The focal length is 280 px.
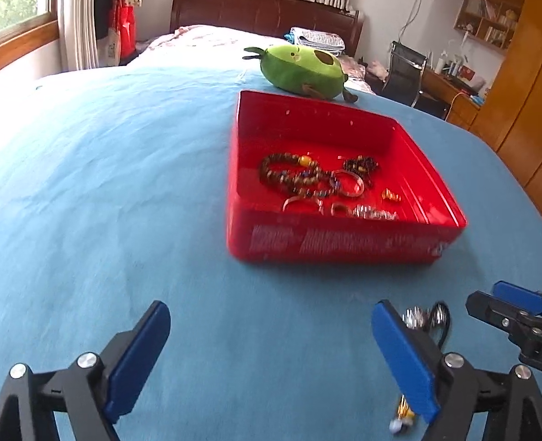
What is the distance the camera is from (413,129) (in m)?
0.56

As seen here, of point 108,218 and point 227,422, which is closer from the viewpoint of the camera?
point 227,422

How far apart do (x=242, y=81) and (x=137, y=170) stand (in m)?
0.34

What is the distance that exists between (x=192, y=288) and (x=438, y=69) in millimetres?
3058

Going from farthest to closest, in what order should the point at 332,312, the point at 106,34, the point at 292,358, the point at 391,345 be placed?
the point at 106,34 > the point at 332,312 > the point at 292,358 > the point at 391,345

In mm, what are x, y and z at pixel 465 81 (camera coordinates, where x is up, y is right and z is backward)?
(1547, 2105, -2180)

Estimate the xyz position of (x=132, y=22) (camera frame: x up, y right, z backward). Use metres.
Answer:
(1.569, -1.079, -1.553)

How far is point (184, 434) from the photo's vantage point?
0.14m

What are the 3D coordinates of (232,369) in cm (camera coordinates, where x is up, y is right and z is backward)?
(-10.8, -2.9, -18.0)

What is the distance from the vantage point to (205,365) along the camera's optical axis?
0.584 ft

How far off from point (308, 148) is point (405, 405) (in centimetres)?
34.6

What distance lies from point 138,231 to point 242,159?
0.532ft

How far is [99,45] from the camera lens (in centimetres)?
150.3

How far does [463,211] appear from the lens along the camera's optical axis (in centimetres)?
38.1

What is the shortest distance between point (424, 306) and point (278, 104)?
1.032 ft

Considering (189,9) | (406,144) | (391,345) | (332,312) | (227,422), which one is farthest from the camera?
(189,9)

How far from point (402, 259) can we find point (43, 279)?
0.36 metres

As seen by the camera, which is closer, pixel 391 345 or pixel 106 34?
pixel 391 345

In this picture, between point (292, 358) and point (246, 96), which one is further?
point (246, 96)

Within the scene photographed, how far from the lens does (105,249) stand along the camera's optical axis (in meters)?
0.22

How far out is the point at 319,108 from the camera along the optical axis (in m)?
0.38

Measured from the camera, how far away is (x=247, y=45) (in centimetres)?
189.5

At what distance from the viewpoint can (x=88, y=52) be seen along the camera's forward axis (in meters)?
1.33
